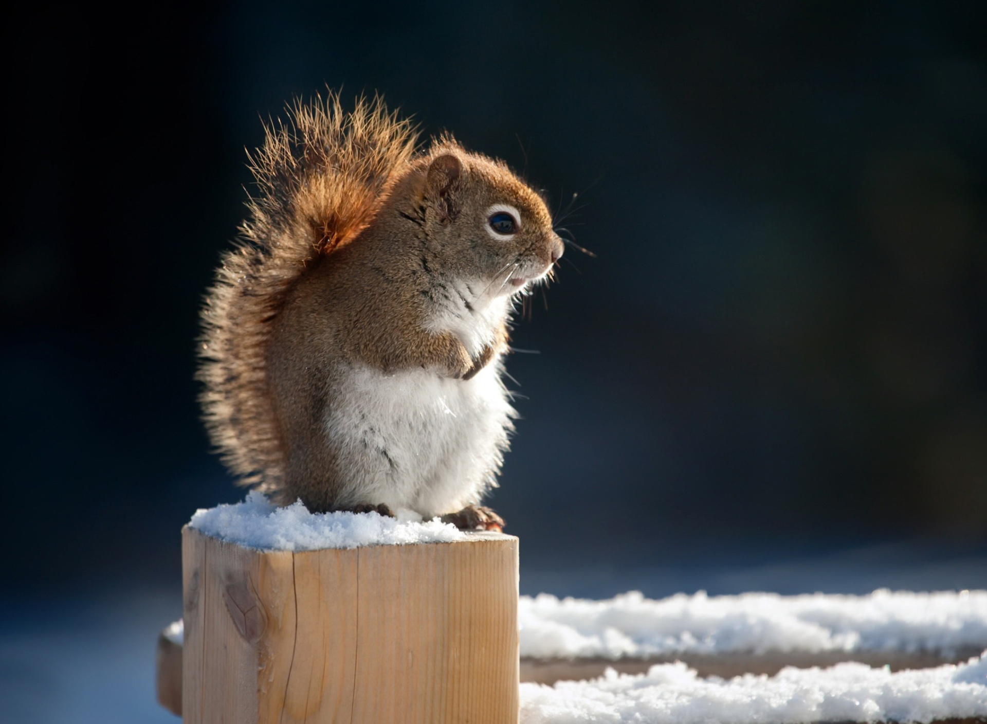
### Tell me how far into the scene the squirrel at (372, 318) sits, measured from the camera.
Approx. 455 mm

